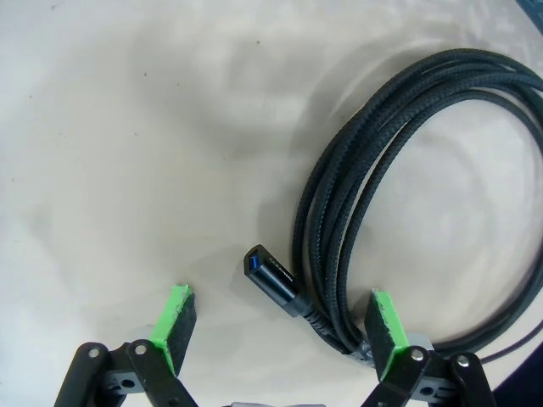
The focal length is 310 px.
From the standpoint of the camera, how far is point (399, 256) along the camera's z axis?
5.26 inches

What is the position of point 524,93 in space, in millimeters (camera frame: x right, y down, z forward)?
(117, -54, 103)

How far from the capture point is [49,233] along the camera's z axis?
0.129 metres

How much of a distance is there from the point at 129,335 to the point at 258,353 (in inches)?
2.87

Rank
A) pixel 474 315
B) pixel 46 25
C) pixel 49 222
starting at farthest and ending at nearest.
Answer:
1. pixel 474 315
2. pixel 49 222
3. pixel 46 25

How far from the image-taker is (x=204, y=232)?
129mm

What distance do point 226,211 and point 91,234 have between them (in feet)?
0.224

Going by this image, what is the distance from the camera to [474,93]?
10.6 centimetres

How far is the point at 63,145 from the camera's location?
0.374 ft

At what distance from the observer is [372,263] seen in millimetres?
135

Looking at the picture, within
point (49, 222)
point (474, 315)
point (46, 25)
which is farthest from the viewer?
point (474, 315)

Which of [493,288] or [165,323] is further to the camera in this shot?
[493,288]

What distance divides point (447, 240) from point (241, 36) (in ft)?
0.417

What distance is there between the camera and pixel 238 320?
14.5 cm

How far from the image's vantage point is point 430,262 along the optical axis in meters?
0.135

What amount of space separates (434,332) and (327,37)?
0.527ft

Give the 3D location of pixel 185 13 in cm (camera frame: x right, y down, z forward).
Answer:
(-3.4, -7.5, 9.8)

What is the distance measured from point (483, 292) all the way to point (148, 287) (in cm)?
18.0

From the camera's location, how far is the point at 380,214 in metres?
0.127

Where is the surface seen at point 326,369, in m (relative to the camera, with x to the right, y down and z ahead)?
(0.029, 0.091, 0.158)

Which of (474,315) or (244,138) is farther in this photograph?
(474,315)

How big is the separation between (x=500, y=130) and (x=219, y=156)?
0.418ft

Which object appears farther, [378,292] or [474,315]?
[474,315]
